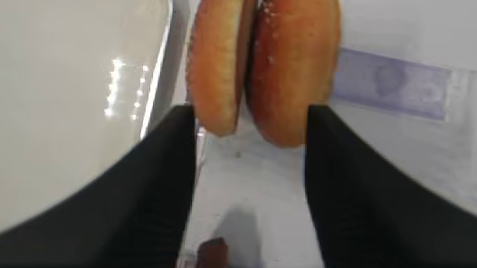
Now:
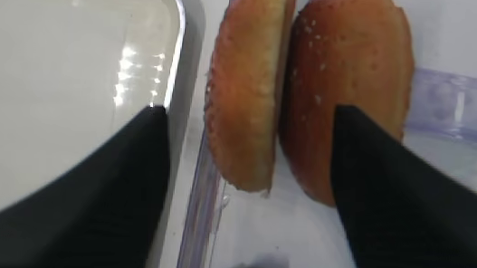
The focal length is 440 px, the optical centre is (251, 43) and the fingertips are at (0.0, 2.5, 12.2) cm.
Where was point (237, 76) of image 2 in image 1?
[209, 37]
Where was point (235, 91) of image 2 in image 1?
[207, 49]
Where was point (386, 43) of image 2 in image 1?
[321, 17]
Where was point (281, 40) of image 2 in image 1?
[243, 11]
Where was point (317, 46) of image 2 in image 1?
[272, 21]
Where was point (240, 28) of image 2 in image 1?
[212, 3]
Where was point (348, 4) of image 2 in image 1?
out of view
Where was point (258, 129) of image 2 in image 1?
[223, 75]
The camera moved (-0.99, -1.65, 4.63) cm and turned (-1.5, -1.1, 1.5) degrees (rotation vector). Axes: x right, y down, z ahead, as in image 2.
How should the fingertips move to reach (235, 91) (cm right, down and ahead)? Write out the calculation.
In image 1: (207, 49)
Lens distortion: small
Without the rotation = (207, 49) rotated by (1.5, 1.1, -1.5) degrees = (216, 39)
Disparity in y = 39 - 91 = -52 px
Pixels from centre = 39 - 43 = -4 px
Depth = (focal length × move down - pixels from centre × move ahead) / disparity = (440 × (-1.65) - (-4) × 4.63) / (-52) = (-726 - (-18.52)) / (-52) = -707.48 / (-52) = 13.6 cm
Right of the camera = (x - centre x) × depth / focal length = (235 - 251) × 13.6 / 440 = -0.5 cm
Down from the camera = (y - centre y) × depth / focal length = (91 - 43) × 13.6 / 440 = 1.5 cm
Offset = (right, down, depth) - fingertips = (-0.5, 1.5, 13.6) - (0.0, 2.5, 12.2) = (-0.5, -1.0, 1.4) cm
Is that point where the fingertips would close? no
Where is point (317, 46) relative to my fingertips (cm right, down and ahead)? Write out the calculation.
In image 1: (272, 21)
Lens distortion: small
Without the rotation = (272, 21) rotated by (1.5, 1.1, -1.5) degrees = (280, 9)
Disparity in x = 280 - 317 = -37 px
Pixels from centre = 280 - 251 = 29 px
Depth = (focal length × move right - pixels from centre × move ahead) / disparity = (440 × (-0.99) - 29 × 4.63) / (-37) = (-435.6 - 134.27) / (-37) = -569.87 / (-37) = 15.4 cm
Right of the camera = (x - centre x) × depth / focal length = (317 - 251) × 15.4 / 440 = 2.3 cm
Down from the camera = (y - centre y) × depth / focal length = (46 - 43) × 15.4 / 440 = 0.1 cm
Offset = (right, down, depth) - fingertips = (2.3, 0.1, 15.4) - (0.0, 2.5, 12.2) = (2.3, -2.4, 3.2) cm
Is that point where the fingertips would close? no
